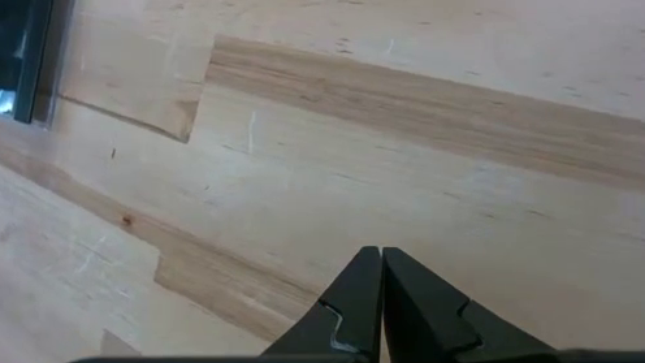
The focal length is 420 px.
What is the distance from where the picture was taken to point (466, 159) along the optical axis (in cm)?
11.7

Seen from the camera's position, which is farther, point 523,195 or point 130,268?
point 130,268

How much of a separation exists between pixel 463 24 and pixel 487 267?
69mm

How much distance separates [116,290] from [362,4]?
0.491 ft

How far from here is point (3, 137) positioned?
0.756ft

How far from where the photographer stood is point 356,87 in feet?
0.44

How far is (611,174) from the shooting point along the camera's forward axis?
99 millimetres

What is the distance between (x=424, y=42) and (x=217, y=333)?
0.12 meters

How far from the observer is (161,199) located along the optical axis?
0.17 meters

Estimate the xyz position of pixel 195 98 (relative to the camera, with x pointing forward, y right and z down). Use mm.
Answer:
(168, -49, -32)

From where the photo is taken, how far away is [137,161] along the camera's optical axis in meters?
0.18

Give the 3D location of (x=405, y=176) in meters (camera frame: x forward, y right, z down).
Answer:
(0.125, 0.025, -0.002)

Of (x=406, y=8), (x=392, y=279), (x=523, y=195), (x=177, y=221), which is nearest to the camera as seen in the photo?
(x=392, y=279)

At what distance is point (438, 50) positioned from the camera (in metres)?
0.12

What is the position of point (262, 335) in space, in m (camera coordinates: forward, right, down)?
(0.145, -0.021, 0.053)

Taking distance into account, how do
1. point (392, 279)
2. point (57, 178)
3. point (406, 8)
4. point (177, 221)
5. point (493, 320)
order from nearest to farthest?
point (493, 320) < point (392, 279) < point (406, 8) < point (177, 221) < point (57, 178)

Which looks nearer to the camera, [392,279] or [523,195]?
[392,279]

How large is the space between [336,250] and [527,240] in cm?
5.6

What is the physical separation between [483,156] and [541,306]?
42mm

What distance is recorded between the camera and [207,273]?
0.16m

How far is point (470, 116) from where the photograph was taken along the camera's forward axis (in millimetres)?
117

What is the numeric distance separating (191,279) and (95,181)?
2.74 inches
